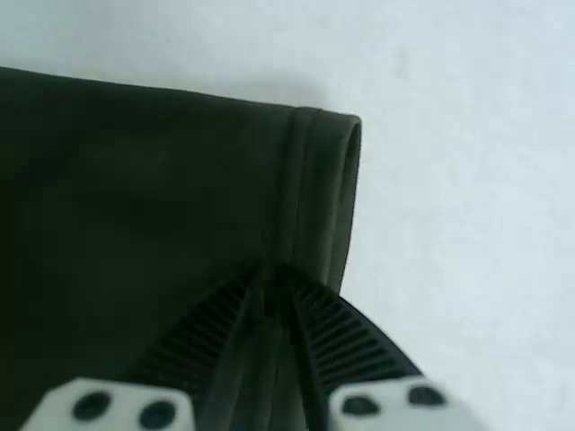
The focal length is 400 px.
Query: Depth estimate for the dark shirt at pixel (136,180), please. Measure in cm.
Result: approximately 13 centimetres
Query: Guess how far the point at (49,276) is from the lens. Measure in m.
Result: approximately 0.14 metres
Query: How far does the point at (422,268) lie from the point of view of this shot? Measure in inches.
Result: approximately 6 inches
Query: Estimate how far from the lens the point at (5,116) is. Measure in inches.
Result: approximately 5 inches
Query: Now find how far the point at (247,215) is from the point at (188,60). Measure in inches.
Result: approximately 2 inches
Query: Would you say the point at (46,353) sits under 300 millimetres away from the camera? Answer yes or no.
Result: yes
